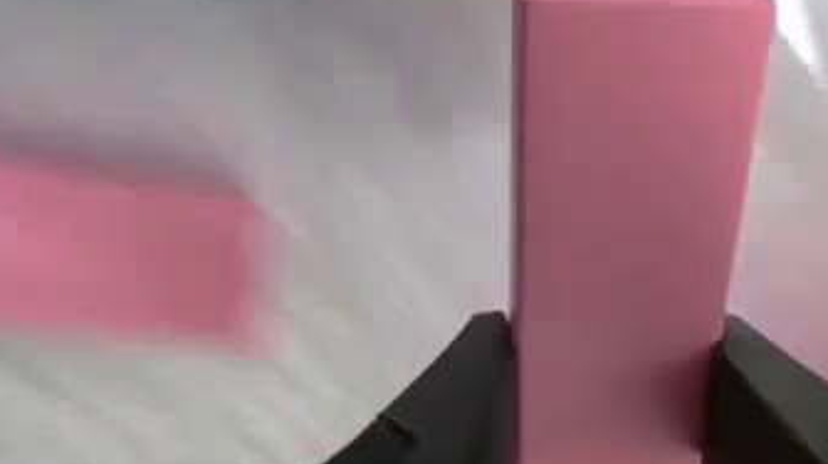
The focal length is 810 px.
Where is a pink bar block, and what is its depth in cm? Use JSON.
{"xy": [638, 38], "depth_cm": 7.1}
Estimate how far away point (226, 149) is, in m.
0.131
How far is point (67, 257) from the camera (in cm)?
11.7
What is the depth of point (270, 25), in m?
0.121
